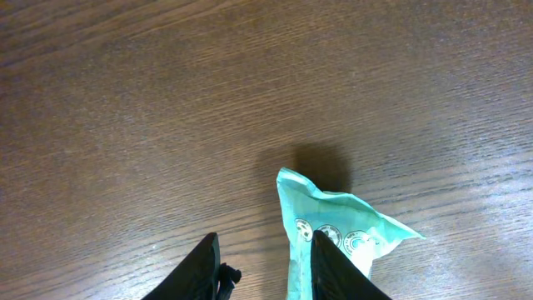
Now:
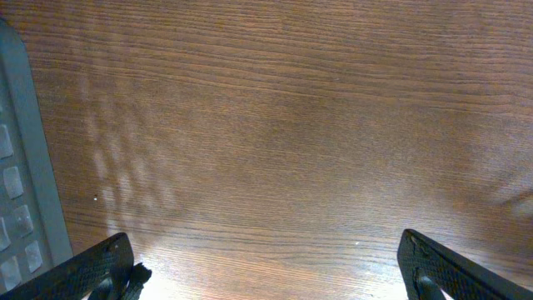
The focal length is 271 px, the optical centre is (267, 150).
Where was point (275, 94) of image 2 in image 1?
out of view
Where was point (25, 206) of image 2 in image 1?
out of view
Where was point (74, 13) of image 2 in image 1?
out of view
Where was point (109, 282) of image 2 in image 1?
on the gripper
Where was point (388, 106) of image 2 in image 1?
[76, 59]
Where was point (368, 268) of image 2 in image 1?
hidden
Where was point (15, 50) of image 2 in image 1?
out of view
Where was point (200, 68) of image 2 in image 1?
out of view
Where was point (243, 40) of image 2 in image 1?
out of view
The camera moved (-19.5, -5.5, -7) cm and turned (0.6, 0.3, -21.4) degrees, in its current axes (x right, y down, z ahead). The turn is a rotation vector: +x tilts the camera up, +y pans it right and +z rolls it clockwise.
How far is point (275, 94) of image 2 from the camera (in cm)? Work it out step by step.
In image 1: out of view, so can't triangulate
Depth ≈ 24.2 cm
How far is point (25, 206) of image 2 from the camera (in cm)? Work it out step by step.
In image 1: out of view, so can't triangulate
Depth ≈ 24.3 cm
